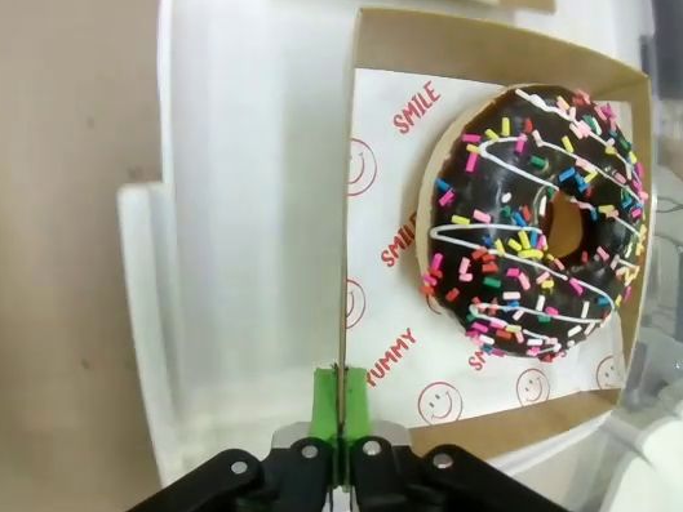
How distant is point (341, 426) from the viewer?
112 millimetres

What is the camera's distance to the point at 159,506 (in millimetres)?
78

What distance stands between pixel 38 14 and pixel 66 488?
208 millimetres

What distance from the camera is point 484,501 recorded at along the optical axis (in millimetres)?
82

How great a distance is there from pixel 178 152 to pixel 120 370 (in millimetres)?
94

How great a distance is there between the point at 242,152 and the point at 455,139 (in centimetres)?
8.3

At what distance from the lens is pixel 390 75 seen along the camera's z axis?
13.6 cm

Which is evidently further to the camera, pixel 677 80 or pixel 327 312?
pixel 677 80

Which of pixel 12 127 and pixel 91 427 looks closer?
pixel 12 127

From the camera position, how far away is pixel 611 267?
5.17 inches

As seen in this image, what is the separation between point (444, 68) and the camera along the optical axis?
13.7 cm

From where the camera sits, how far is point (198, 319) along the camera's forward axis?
17.5cm

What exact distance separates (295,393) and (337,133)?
4.44 inches

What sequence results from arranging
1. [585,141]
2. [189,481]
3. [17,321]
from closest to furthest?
[189,481] → [585,141] → [17,321]

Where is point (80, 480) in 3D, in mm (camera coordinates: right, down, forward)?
(-121, 106, 176)

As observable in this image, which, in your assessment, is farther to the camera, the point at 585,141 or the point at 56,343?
the point at 56,343

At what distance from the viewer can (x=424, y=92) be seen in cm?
14.0

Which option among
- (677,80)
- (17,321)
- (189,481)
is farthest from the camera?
(677,80)

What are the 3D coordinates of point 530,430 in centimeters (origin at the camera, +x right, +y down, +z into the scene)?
(7.2, 6.5, 15.8)

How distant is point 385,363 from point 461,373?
0.094ft

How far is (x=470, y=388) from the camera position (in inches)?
6.20

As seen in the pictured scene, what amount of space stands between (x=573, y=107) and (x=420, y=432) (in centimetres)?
11.8

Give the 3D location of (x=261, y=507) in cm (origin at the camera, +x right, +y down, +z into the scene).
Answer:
(-1.6, 5.3, 8.8)
